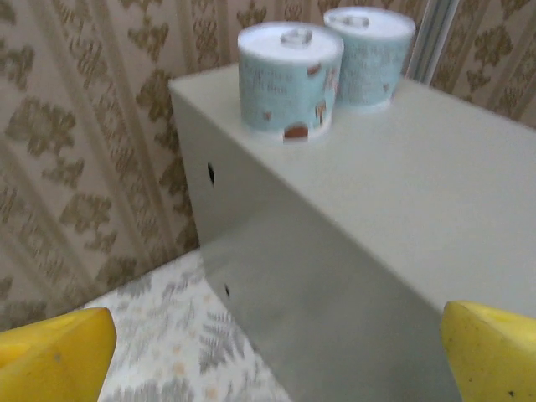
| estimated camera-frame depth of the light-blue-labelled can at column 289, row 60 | 204 mm |
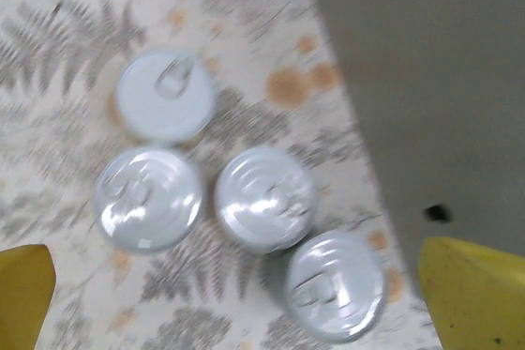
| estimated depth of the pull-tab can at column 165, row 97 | 271 mm |
